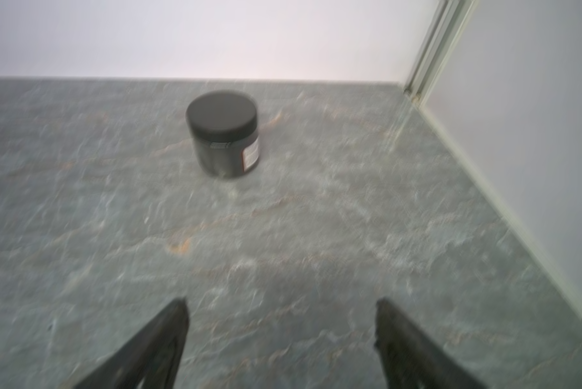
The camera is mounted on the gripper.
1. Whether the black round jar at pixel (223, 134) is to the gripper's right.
no
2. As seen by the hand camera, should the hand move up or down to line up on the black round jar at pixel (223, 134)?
up
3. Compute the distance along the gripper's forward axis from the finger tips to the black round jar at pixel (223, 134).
0.133 m
